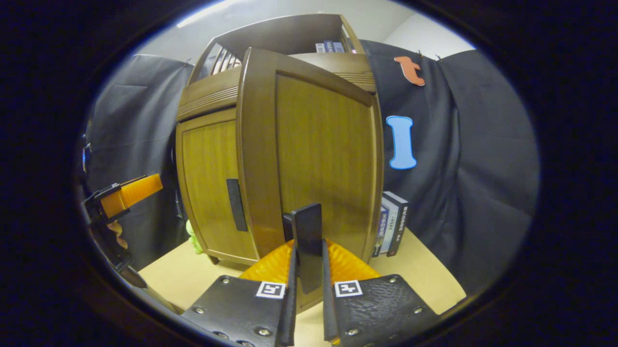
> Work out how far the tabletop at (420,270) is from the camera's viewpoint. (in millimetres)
The tabletop at (420,270) sits about 350 mm away.
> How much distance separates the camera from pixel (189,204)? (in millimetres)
It's roughly 280 mm from the lens.
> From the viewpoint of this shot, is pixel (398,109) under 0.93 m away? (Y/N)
Y
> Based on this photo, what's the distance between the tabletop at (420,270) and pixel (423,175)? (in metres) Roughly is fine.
Close to 0.57 m.
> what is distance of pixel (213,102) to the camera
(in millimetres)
Somewhere near 209 mm.
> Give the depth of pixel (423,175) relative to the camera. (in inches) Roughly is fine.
About 27 in from the camera.
